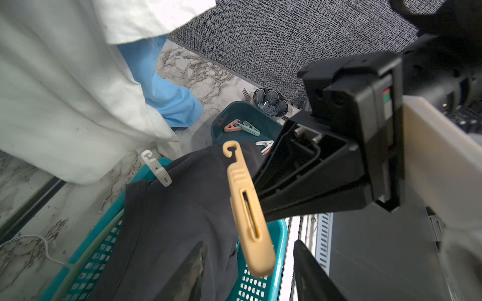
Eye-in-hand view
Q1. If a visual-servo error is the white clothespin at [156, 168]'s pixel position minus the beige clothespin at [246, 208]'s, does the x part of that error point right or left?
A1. left

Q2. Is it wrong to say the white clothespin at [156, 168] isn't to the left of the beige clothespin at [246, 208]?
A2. yes

